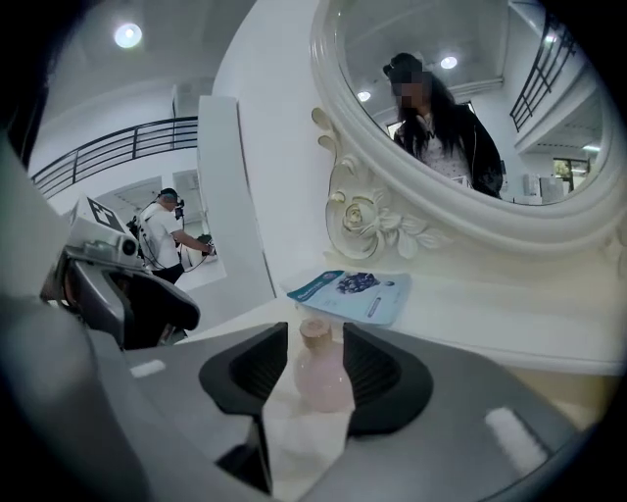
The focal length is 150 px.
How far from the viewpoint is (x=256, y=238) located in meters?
0.848

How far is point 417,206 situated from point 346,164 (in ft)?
0.434

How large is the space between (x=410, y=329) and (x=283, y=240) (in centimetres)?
53.0

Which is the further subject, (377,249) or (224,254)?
(224,254)

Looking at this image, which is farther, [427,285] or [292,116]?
[292,116]

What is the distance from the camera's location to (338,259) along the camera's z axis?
1.003 feet

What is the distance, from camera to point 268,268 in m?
0.898

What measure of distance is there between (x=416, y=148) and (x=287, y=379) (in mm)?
370

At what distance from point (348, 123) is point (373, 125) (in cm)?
4.2

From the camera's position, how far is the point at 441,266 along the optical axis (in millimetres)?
161

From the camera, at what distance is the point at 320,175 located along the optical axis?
310 mm

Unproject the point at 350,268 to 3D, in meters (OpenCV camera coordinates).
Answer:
(0.068, 0.038, 0.275)

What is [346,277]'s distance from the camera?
0.778 feet

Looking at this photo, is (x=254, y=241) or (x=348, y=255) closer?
(x=348, y=255)

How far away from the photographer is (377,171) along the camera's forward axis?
0.620 feet

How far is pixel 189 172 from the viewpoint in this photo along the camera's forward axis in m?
2.084

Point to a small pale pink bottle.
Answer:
(322, 381)

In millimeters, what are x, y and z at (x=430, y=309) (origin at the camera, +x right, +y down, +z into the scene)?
(127, 67, 130)
